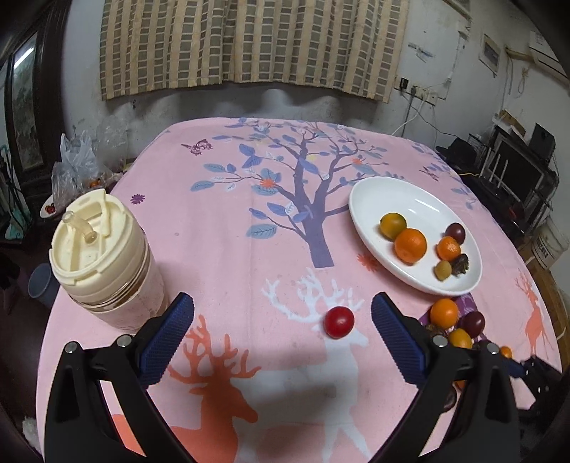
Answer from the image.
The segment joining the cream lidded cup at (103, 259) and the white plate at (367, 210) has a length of 33.4 centimeters.
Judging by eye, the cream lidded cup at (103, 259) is 10.0 centimeters from the camera.
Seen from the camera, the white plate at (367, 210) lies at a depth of 32.5 centimeters.
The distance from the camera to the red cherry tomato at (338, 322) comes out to 18.6 centimeters.
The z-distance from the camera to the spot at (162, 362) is 6.8 centimeters.
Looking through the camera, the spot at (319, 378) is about 16.4 centimeters away.
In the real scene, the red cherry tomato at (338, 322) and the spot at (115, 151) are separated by 110.4 centimeters, point to point.
